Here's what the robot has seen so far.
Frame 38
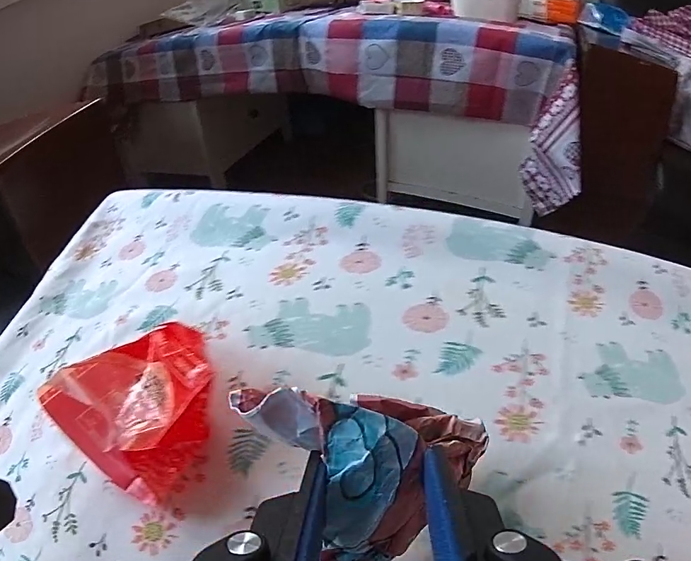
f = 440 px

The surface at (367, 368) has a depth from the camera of 0.21 m.
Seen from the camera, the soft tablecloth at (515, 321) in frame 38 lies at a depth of 0.23 m.
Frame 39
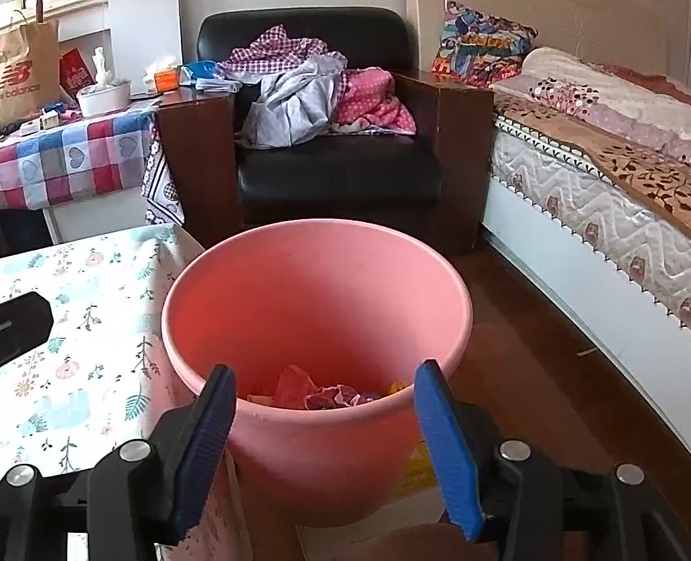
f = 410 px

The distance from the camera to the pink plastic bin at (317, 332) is 0.42 m.
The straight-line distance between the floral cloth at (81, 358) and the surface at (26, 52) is 1.36 m.
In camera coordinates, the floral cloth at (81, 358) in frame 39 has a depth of 0.28 m.
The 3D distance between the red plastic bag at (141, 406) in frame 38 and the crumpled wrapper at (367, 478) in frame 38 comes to 0.11 m.
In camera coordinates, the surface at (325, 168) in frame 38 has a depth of 1.36 m.
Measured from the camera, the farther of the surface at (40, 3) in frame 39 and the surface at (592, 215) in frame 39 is the surface at (40, 3) in frame 39.
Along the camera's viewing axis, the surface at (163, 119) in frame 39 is 0.88 m out.
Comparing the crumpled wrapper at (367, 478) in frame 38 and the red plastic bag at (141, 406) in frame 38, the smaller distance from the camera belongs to the crumpled wrapper.
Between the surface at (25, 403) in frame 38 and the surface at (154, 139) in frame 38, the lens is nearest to the surface at (25, 403) in frame 38.
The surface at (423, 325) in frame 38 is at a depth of 0.23 m.
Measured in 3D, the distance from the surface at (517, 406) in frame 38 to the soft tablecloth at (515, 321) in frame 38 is 0.05 m.
